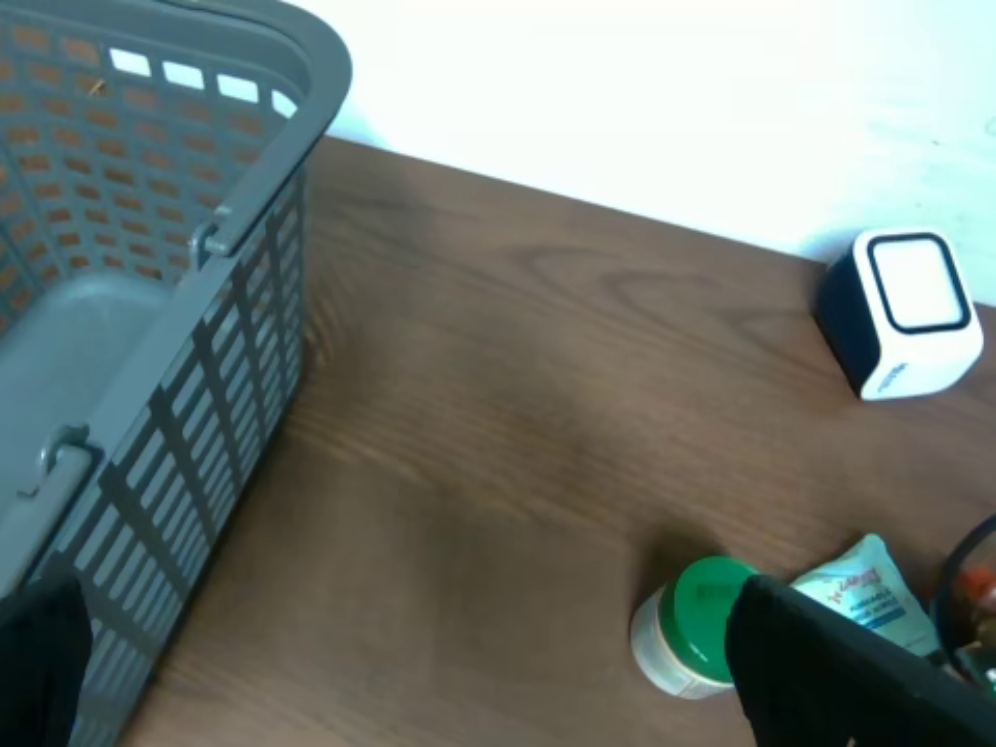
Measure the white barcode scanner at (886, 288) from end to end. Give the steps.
Real size ≈ 14.1 cm
Opposite edges: (865, 232), (925, 394)
Apparent size = √((925 − 865)² + (394 − 232)²) = 173 px
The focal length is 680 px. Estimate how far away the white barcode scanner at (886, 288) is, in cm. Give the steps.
Distance from the camera = focal length × real size / apparent size = 680 × 14.1 / 173 = 55.4 cm
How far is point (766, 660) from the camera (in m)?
0.086
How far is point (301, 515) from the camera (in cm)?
48.7
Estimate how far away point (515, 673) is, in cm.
43.5
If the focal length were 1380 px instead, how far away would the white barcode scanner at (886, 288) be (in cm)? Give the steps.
Distance from the camera = focal length × real size / apparent size = 1380 × 14.1 / 173 = 112.5 cm
